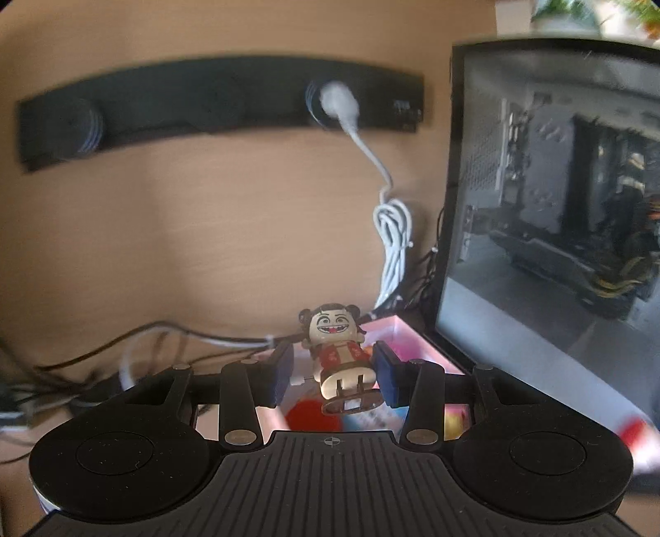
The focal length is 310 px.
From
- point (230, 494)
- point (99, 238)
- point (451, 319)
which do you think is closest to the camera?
point (230, 494)

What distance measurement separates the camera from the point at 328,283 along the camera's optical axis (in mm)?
428

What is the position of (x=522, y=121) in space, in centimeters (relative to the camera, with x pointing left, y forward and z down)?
(-19.0, 23.6, -15.1)

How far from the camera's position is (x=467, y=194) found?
32.9 centimetres

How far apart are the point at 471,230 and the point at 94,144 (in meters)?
0.422

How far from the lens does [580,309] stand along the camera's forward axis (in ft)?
0.739

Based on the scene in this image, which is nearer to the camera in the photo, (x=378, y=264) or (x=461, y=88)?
(x=461, y=88)

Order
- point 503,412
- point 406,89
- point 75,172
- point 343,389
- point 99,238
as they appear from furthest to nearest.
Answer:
point 406,89
point 99,238
point 75,172
point 343,389
point 503,412

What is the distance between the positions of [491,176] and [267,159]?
25.0 centimetres

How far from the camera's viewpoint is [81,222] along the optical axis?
25.8 cm

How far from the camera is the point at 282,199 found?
0.355 meters

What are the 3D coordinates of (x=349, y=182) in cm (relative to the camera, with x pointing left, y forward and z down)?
(-2.2, 38.0, -11.5)

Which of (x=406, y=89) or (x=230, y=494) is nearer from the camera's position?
(x=230, y=494)

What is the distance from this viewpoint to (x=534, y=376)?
0.278 m

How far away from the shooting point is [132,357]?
0.341 metres

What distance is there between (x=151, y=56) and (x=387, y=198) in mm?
348

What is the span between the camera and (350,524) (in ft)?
0.124

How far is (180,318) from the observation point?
13.91 inches

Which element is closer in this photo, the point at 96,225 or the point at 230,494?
the point at 230,494

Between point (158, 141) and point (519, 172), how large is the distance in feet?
1.232

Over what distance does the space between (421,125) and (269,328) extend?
0.355m

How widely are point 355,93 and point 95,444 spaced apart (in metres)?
0.376

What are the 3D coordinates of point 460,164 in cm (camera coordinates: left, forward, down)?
(-15.1, 32.4, -12.7)
